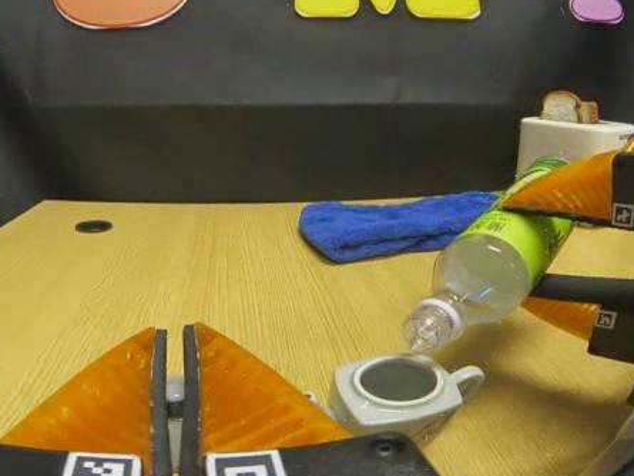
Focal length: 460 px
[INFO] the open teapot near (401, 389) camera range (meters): 0.23
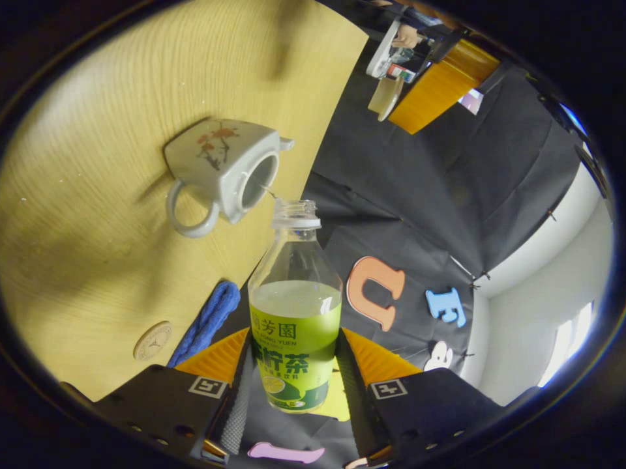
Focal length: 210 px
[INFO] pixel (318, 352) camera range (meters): 0.10
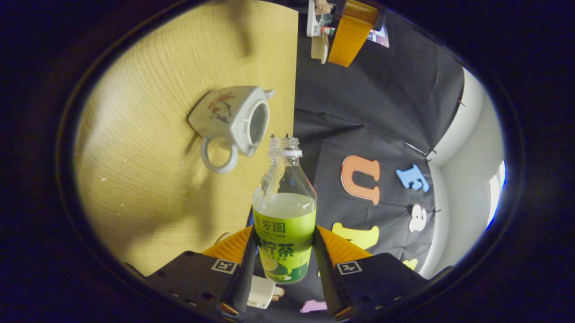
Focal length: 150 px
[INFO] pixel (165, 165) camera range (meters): 0.09
